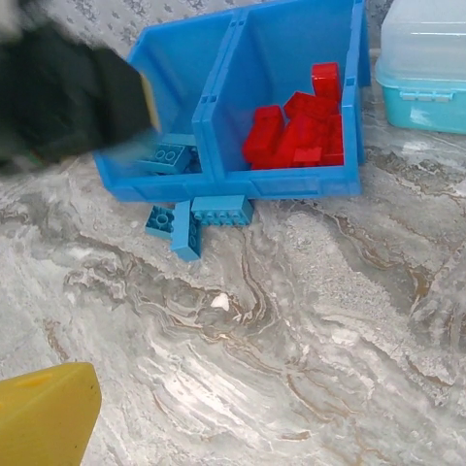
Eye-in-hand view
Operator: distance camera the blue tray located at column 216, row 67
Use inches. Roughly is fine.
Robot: Around 17 in
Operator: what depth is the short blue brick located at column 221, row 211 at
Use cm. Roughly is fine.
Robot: Around 42 cm
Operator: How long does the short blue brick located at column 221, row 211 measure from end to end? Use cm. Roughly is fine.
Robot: Around 7 cm
